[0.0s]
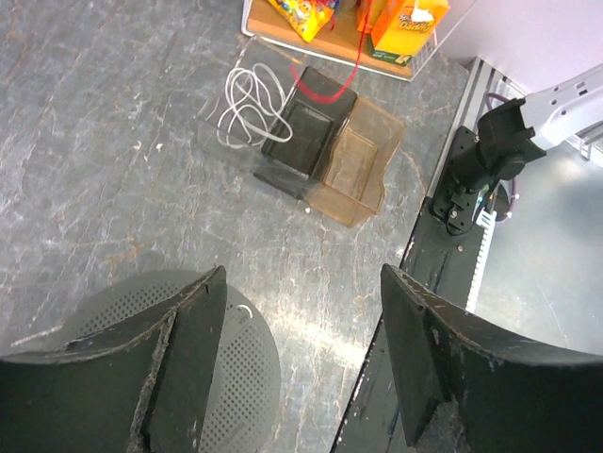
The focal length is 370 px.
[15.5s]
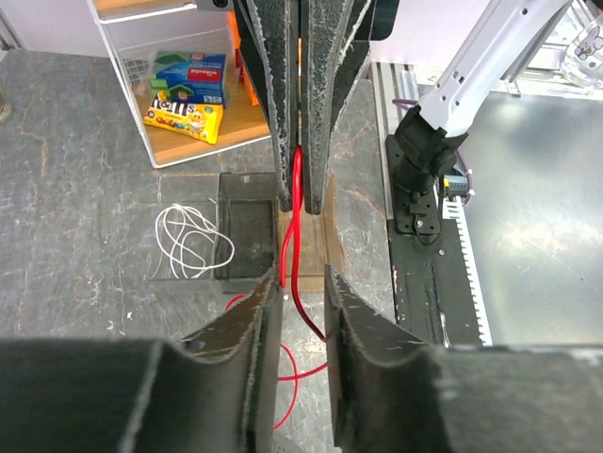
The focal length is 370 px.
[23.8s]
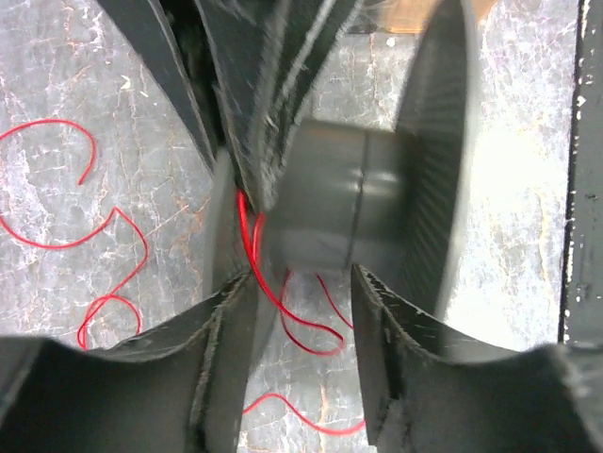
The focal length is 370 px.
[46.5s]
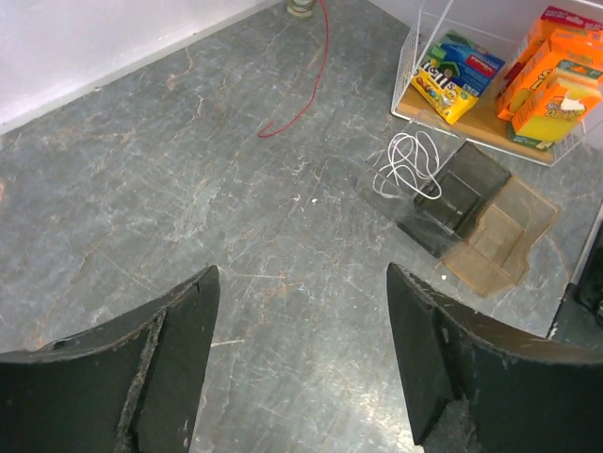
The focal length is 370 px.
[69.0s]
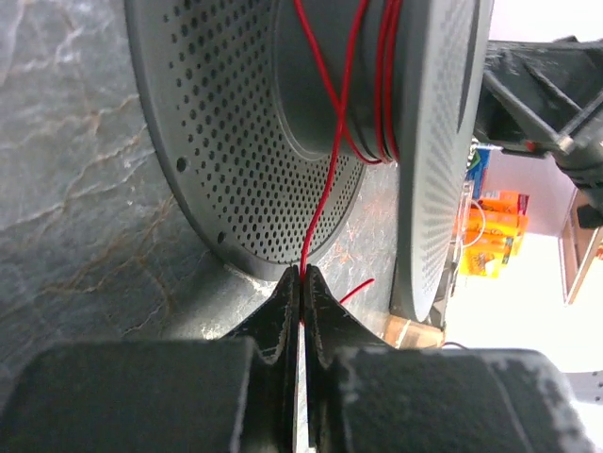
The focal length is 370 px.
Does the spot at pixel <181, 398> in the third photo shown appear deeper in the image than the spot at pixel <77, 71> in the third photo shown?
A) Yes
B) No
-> B
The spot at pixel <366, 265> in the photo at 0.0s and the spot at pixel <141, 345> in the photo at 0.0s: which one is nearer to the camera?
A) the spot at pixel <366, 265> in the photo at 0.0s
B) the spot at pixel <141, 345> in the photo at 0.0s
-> B
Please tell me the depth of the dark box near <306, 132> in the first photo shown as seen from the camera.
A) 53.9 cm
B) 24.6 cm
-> A
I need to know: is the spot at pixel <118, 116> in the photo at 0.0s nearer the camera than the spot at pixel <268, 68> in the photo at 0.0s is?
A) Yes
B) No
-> A
